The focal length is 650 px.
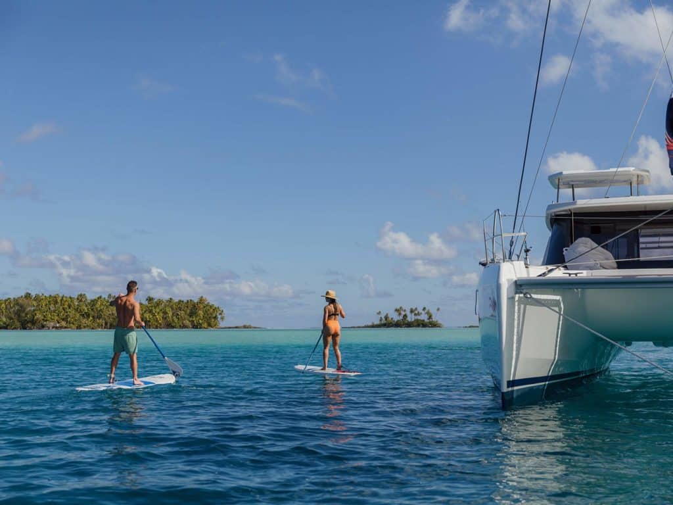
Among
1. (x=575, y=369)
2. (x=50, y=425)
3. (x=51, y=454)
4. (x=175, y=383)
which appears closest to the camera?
(x=51, y=454)

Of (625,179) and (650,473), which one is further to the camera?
(625,179)

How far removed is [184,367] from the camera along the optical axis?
20656 millimetres

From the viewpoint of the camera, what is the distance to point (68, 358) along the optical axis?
25641 millimetres

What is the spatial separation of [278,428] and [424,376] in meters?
8.28

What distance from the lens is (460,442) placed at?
305 inches

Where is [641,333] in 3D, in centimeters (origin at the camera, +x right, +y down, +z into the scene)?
(487, 129, 1042)

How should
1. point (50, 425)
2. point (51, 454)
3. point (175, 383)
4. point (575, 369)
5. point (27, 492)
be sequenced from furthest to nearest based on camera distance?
point (175, 383), point (575, 369), point (50, 425), point (51, 454), point (27, 492)

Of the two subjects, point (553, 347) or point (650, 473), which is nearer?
point (650, 473)

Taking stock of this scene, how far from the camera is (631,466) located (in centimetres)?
656

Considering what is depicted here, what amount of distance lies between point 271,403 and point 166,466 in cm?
447

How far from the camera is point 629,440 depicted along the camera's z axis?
7.82 metres

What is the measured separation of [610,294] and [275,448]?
5.47 meters

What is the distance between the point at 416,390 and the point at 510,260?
12.3 feet

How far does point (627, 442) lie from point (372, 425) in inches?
125

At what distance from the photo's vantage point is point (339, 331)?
50.4 ft

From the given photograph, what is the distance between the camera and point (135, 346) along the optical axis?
12.6 meters

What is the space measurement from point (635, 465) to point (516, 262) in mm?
3720

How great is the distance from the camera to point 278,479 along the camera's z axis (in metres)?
6.07

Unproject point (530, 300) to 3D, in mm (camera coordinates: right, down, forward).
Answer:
(2770, 682, 9352)

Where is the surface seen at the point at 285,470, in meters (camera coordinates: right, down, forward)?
(-0.50, 2.13, 6.39)

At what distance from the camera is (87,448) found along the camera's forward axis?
7352 mm

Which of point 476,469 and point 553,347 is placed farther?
point 553,347
